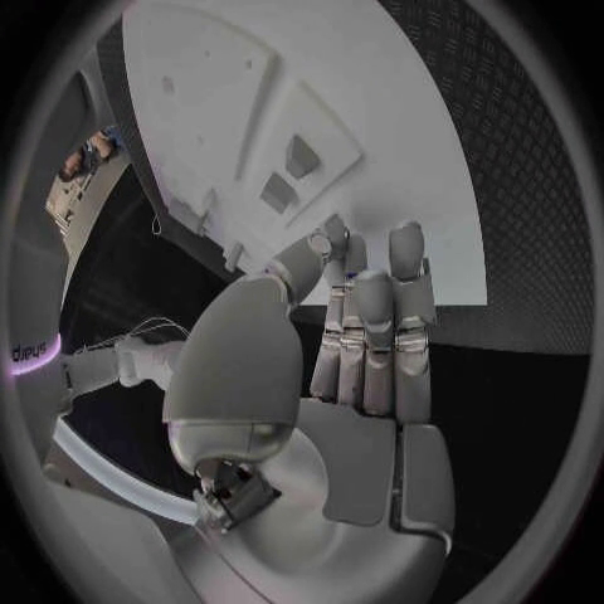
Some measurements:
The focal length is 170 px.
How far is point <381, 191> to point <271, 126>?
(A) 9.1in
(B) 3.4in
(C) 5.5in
B
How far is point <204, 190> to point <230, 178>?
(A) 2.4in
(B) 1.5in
A
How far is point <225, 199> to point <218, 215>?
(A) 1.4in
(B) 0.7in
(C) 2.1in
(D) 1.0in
C
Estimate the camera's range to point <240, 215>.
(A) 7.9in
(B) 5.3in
A
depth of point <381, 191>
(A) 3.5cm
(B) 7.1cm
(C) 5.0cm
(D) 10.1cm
D
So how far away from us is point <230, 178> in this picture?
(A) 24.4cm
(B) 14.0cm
B
